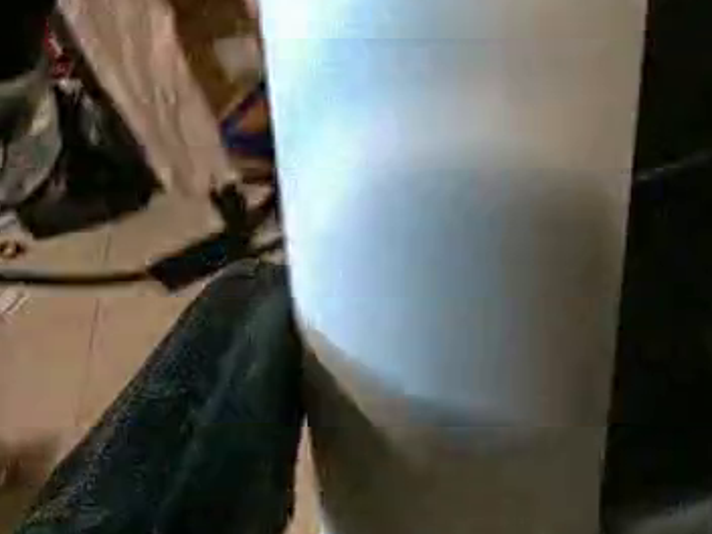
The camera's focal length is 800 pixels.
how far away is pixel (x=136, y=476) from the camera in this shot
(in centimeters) 6.7 centimeters
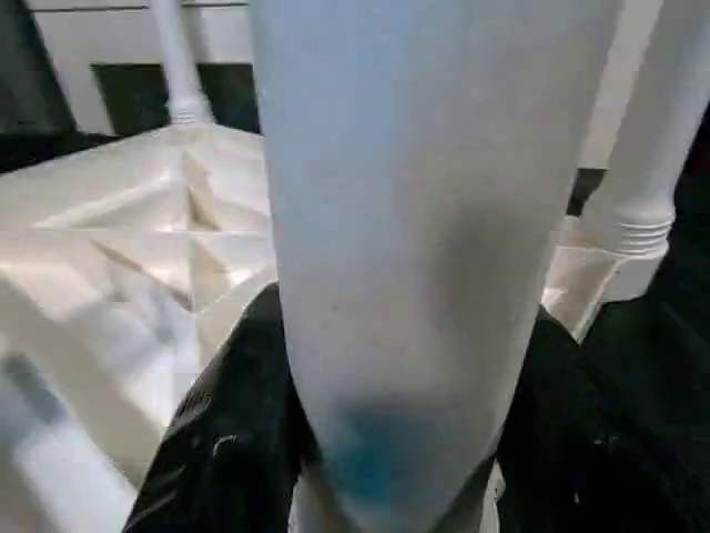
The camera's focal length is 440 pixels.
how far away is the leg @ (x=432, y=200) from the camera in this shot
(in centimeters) 4.7 centimeters
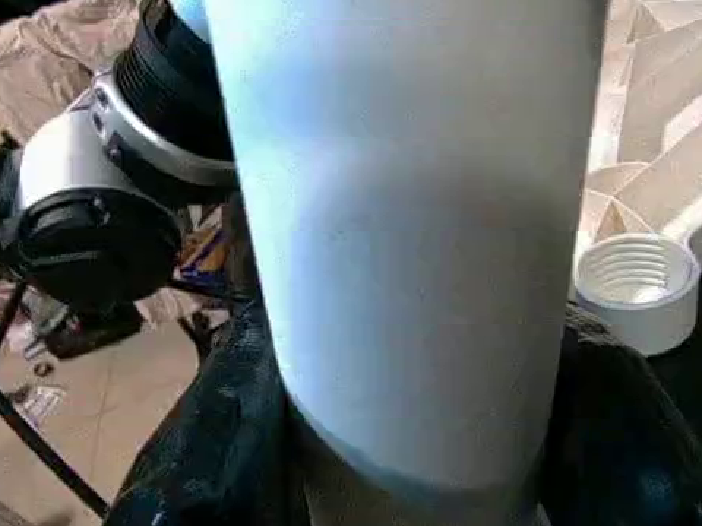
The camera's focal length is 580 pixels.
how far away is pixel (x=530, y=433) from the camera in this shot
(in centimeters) 6.9 centimeters
